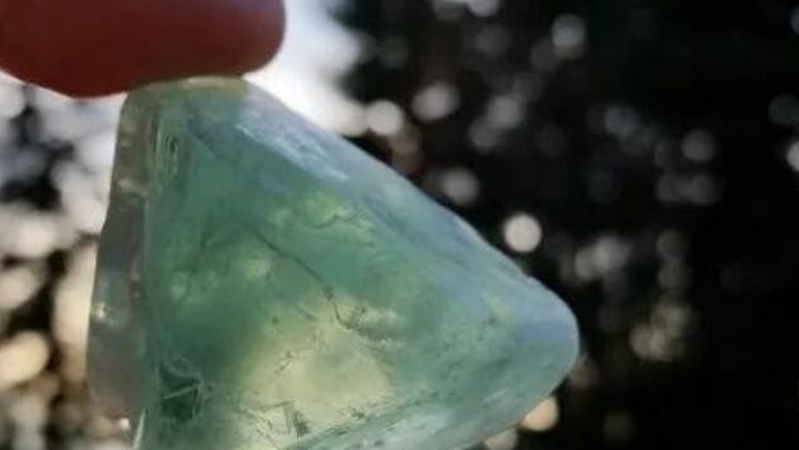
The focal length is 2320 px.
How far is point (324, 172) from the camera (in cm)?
20.8
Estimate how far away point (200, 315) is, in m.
0.204
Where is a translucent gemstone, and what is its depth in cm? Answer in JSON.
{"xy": [296, 312], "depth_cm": 20.0}
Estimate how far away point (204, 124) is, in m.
0.211
